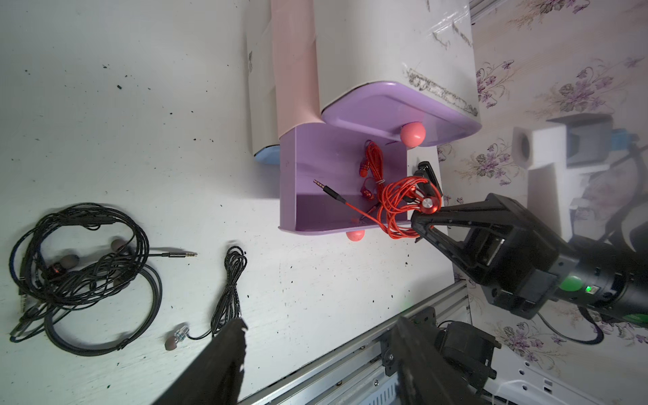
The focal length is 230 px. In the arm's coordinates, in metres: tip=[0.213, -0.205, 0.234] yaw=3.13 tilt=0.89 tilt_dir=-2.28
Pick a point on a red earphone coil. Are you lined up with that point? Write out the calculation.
Red earphone coil: at (403, 204)
Going straight down, the gripper lands at: (202, 271)
Error right in the image ≈ 0.153 m
Error up in the image ≈ 0.070 m
Image right, in the arm's axes = (cos(yaw), sin(yaw)) = (cos(3.13), sin(3.13)) = (-1.000, 0.012)
Image up, in the arm's axes = (-sin(yaw), cos(yaw)) = (-0.012, -1.000)
Move = error right * image right + error up * image up = 0.153 * (-1.000, 0.012) + 0.070 * (-0.012, -1.000) = (-0.154, -0.068) m
New position = tip + move = (0.213, -0.205) + (-0.154, -0.068) = (0.059, -0.273) m
Distance to move = sqrt((-0.154)^2 + (-0.068)^2) = 0.168 m
Lined up (within 0.02 m)? 0.168 >= 0.02, so no
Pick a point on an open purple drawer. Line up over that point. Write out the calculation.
Open purple drawer: at (315, 154)
Going straight down, the gripper lands at: (202, 271)
Error right in the image ≈ 0.097 m
Error up in the image ≈ 0.132 m
Image right, in the arm's axes = (cos(yaw), sin(yaw)) = (cos(3.13), sin(3.13)) = (-1.000, 0.012)
Image up, in the arm's axes = (-sin(yaw), cos(yaw)) = (-0.012, -1.000)
Move = error right * image right + error up * image up = 0.097 * (-1.000, 0.012) + 0.132 * (-0.012, -1.000) = (-0.099, -0.131) m
New position = tip + move = (0.213, -0.205) + (-0.099, -0.131) = (0.114, -0.336) m
Distance to move = sqrt((-0.099)^2 + (-0.131)^2) = 0.164 m
Lined up to begin with (within 0.02 m)? 0.164 >= 0.02, so no
